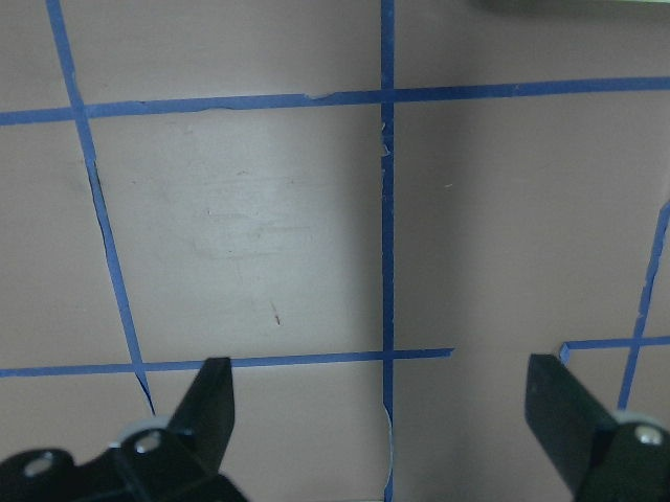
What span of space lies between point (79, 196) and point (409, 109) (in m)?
0.280

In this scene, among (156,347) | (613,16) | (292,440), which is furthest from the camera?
(292,440)

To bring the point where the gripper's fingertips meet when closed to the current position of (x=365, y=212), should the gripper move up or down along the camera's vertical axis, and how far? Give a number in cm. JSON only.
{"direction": "up", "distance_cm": 7.0}

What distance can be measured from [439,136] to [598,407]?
31.1 cm

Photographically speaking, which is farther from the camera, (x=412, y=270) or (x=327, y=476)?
(x=327, y=476)

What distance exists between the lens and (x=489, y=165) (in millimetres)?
405

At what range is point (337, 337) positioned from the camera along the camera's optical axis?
46.2 cm

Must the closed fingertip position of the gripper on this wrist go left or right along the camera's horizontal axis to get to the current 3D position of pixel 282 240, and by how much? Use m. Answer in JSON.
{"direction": "left", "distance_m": 0.065}

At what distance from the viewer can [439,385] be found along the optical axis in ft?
1.594

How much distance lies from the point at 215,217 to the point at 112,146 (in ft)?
0.317

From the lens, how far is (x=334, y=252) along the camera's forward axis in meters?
0.429

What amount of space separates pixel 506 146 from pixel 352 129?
12.7 centimetres

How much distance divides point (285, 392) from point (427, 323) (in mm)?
156

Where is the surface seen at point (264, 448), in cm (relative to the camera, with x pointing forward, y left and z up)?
(51.0, 8.3, -20.8)

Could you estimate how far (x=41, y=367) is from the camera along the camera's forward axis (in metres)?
0.467

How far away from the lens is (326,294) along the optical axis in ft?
1.458

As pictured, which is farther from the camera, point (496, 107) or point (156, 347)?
point (156, 347)

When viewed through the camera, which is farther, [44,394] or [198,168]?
[44,394]

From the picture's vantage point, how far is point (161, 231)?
0.418m

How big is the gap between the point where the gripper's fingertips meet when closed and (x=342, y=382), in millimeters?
336

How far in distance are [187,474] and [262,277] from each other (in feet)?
1.164

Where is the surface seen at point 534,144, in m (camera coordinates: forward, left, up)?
(0.399, -0.156, 0.085)

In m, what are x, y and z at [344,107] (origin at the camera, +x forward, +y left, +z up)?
(0.384, -0.001, 0.112)

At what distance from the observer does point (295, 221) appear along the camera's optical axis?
0.418 m

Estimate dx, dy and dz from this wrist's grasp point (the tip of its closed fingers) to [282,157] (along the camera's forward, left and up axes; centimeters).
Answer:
(23.8, 6.1, 11.3)

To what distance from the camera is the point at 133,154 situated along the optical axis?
39.3cm

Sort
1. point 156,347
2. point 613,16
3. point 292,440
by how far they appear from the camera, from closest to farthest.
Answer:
point 613,16, point 156,347, point 292,440
